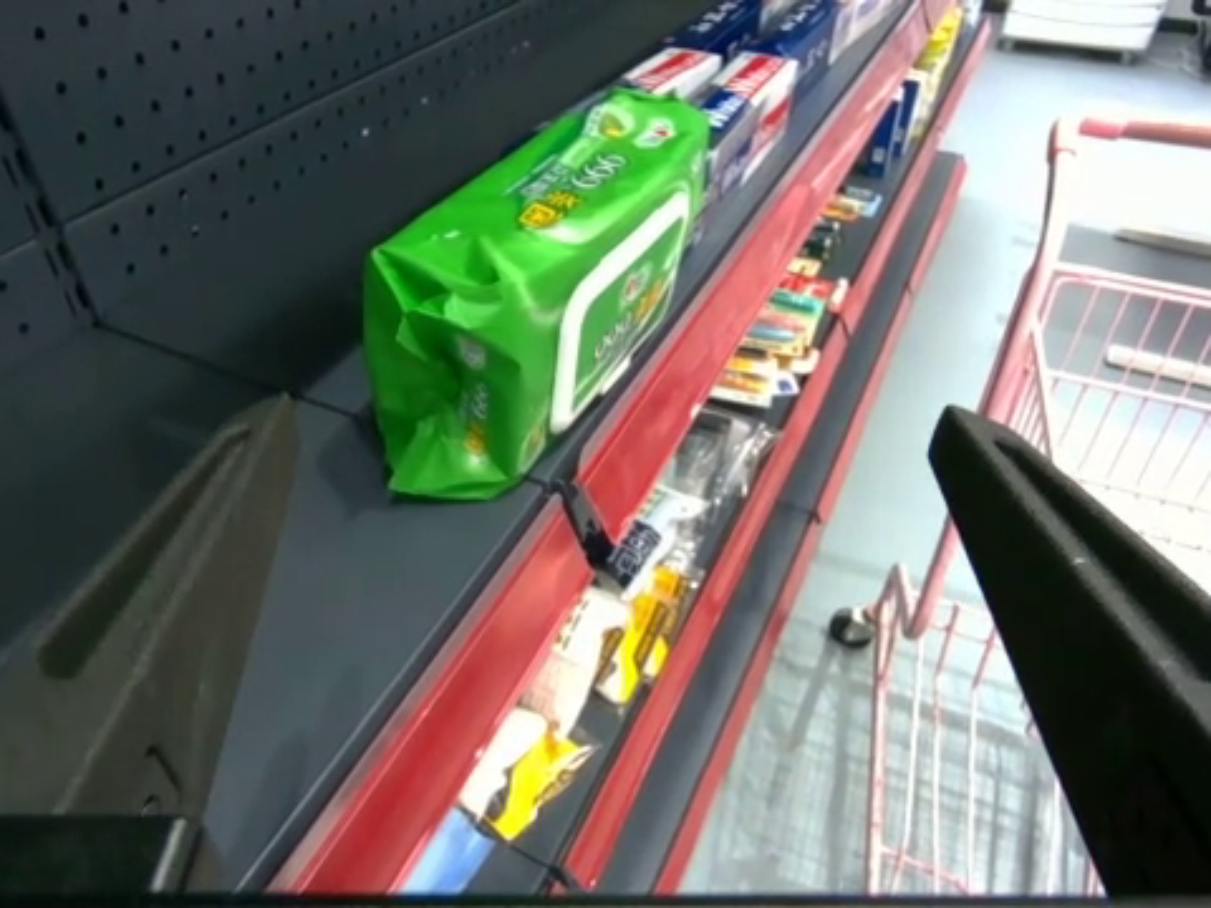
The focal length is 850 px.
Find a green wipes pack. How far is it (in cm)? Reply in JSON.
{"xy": [538, 278], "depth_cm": 29.4}
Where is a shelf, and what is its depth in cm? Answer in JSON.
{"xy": [425, 568], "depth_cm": 32.6}
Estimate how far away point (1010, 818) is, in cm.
118.1
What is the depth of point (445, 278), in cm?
28.8
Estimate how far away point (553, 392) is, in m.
0.330
